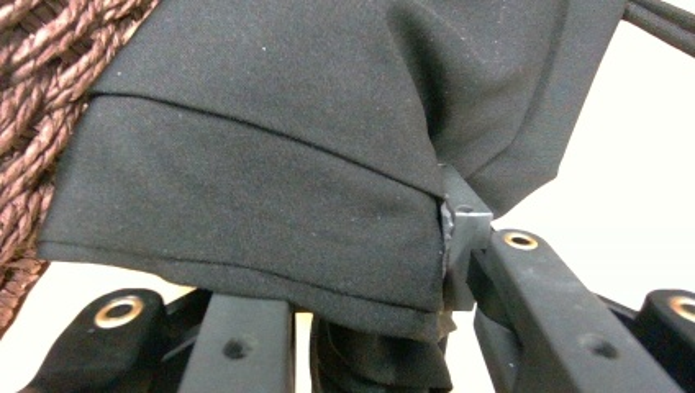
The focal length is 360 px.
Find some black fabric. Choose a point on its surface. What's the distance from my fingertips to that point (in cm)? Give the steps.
Where the fingertips would meet: pixel (379, 203), depth ≈ 11.2 cm
Black fabric: pixel (281, 110), depth ≈ 7.2 cm
Ahead = object depth − fingertip depth = 7.2 − 11.2 = -4.0 cm
Right of the fingertips ≈ -2.3 cm
Down from the fingertips ≈ -1.9 cm
Total distance = √(ahead² + right² + down²) = √((-4.0)² + (-2.3)² + (-1.9)²) = 5.0 cm
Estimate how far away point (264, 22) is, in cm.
7.3
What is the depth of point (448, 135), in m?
0.104
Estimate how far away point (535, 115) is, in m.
0.130
